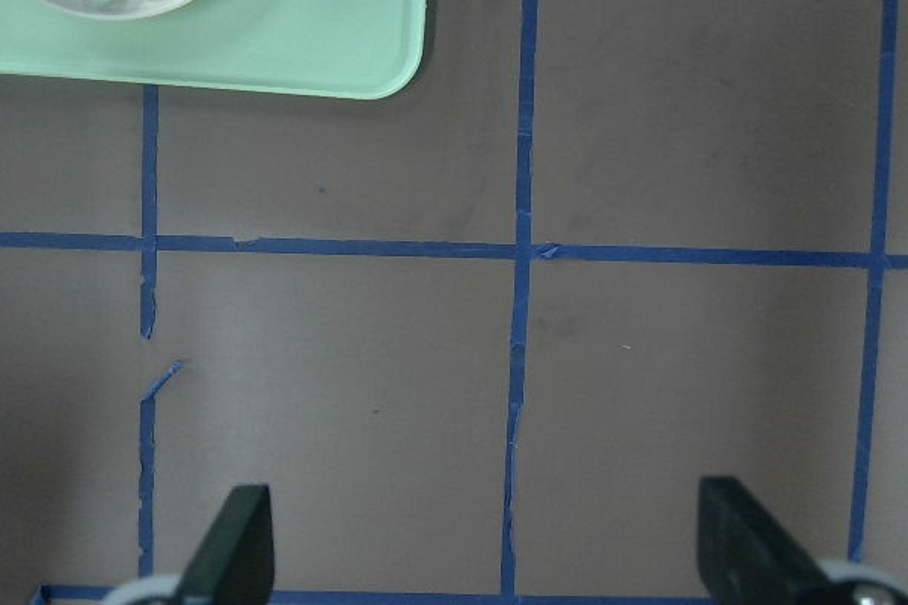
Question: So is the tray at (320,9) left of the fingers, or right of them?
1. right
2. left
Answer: 2

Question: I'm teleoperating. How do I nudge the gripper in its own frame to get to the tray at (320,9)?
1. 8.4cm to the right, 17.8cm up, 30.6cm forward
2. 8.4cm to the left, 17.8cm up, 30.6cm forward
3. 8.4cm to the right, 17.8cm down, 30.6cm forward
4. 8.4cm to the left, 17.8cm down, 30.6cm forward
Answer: 2

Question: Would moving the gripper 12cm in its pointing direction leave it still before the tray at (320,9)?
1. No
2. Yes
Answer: 2

